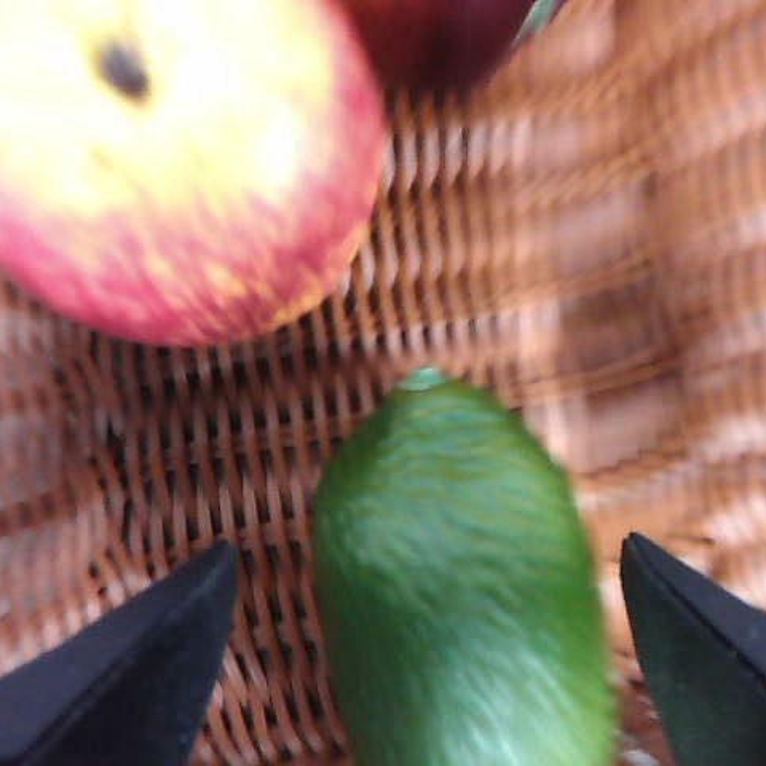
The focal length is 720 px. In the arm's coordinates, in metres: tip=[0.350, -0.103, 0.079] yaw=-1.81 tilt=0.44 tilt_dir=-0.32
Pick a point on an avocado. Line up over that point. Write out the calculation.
Avocado: at (460, 583)
Spot straight below the gripper: (437, 558)
Gap right in the image ≈ 0.004 m
Gap up in the image ≈ -0.003 m
Image right, in the arm's axes = (cos(yaw), sin(yaw)) = (cos(-1.81), sin(-1.81)) = (-0.237, -0.972)
Image up, in the arm's axes = (-sin(yaw), cos(yaw)) = (0.972, -0.237)
Move = gap right * image right + gap up * image up = 0.004 * (-0.237, -0.972) + (-0.003) * (0.972, -0.237) = (-0.004, -0.003) m
Goal = tip + move = (0.350, -0.103) + (-0.004, -0.003) = (0.346, -0.106) m
Length of the move = sqrt((-0.004)^2 + (-0.003)^2) = 0.005 m
Lined up already (within 0.02 m)? 0.005 < 0.02, so yes
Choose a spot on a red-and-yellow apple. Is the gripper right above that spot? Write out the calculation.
Red-and-yellow apple: at (134, 160)
Spot straight below the gripper: (437, 558)
Gap right in the image ≈ -0.042 m
Gap up in the image ≈ 0.060 m
Image right, in the arm's axes = (cos(yaw), sin(yaw)) = (cos(-1.81), sin(-1.81)) = (-0.237, -0.972)
Image up, in the arm's axes = (-sin(yaw), cos(yaw)) = (0.972, -0.237)
Move = gap right * image right + gap up * image up = -0.042 * (-0.237, -0.972) + 0.060 * (0.972, -0.237) = (0.068, 0.027) m
Goal = tip + move = (0.350, -0.103) + (0.068, 0.027) = (0.418, -0.076) m
Length of the move = sqrt(0.068^2 + 0.027^2) = 0.073 m
Lined up (within 0.02 m)? 0.073 >= 0.02, so no
